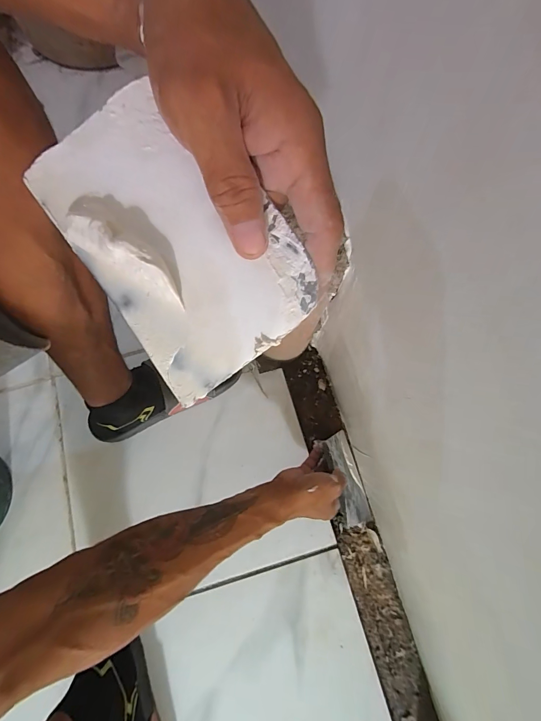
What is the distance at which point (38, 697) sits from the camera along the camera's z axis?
0.520 metres

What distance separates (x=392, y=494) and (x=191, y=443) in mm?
329

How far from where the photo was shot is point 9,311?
0.978 feet

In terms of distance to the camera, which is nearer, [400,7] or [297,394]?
[400,7]

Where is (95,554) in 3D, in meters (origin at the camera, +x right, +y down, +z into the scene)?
(-0.158, 0.175, 0.305)

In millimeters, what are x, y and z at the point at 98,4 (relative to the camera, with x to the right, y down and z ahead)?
(-79, -164, 155)

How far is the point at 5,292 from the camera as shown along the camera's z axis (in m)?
0.275

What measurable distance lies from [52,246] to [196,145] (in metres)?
0.189

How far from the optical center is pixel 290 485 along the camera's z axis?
0.436 meters

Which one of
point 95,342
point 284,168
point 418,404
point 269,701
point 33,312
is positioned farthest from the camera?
point 269,701

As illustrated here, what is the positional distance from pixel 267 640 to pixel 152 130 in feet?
2.003

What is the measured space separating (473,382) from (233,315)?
16.3cm

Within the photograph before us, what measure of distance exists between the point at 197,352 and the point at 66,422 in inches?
20.69

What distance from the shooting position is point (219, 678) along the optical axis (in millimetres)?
478

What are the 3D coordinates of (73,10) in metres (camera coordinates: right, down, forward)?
(-0.094, -0.167, 0.161)

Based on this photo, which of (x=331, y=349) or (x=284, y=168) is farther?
(x=331, y=349)

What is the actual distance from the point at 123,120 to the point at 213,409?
18.38 inches

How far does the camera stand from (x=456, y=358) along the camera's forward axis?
0.732 ft

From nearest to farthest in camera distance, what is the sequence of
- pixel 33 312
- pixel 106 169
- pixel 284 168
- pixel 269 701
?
pixel 284 168 < pixel 106 169 < pixel 33 312 < pixel 269 701

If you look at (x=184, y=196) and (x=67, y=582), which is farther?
(x=67, y=582)

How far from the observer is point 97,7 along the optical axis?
6.17 inches

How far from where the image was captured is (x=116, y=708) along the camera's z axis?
1.325 feet

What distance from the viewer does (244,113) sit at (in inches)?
5.50
